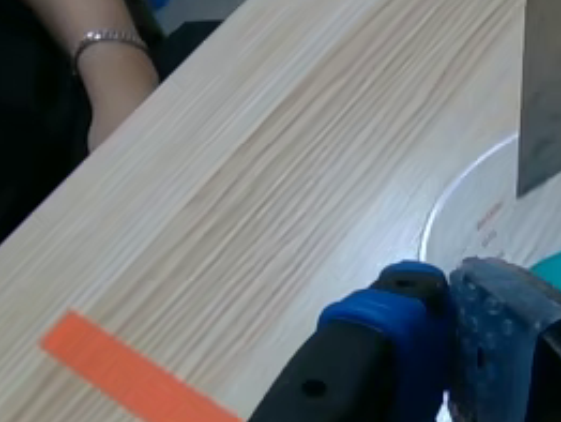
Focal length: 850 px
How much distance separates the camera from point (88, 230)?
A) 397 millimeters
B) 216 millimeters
A
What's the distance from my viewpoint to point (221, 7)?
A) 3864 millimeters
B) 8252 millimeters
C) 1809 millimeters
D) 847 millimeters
C
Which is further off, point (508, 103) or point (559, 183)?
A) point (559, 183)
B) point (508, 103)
B
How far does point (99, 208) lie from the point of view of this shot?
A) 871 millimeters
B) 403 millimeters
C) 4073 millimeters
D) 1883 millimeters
B
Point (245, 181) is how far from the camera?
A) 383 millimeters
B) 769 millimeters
A
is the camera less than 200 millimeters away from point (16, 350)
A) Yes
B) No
B
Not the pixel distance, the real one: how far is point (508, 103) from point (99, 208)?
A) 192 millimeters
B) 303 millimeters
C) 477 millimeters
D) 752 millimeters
A
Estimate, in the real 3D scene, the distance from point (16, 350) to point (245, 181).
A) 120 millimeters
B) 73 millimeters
A
